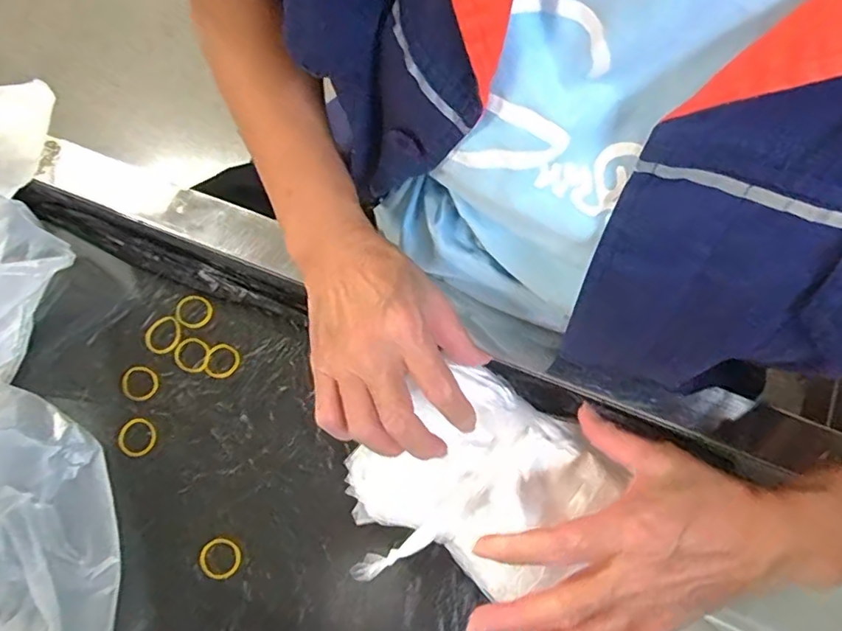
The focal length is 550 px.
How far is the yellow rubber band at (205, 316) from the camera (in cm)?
42.7
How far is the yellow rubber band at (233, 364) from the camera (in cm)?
41.3
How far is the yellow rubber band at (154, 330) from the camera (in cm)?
41.9
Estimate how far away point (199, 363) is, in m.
0.412
